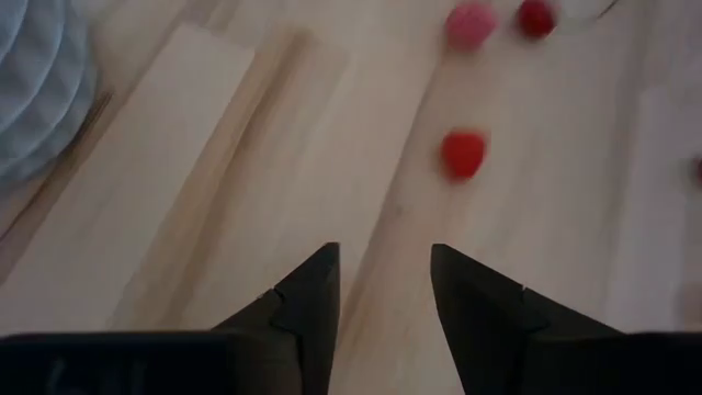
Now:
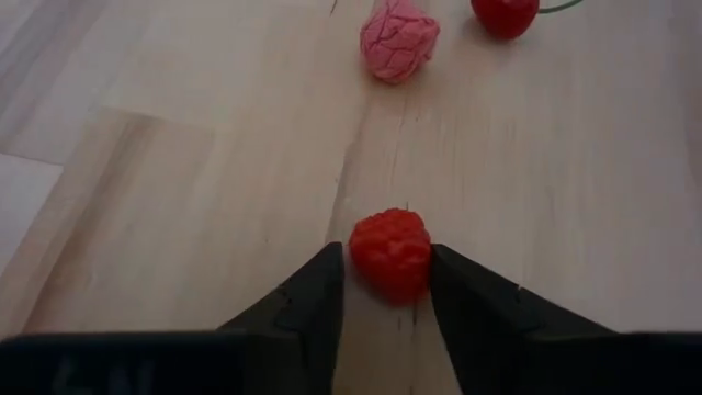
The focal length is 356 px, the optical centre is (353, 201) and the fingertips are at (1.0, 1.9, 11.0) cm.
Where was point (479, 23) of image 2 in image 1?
[520, 26]
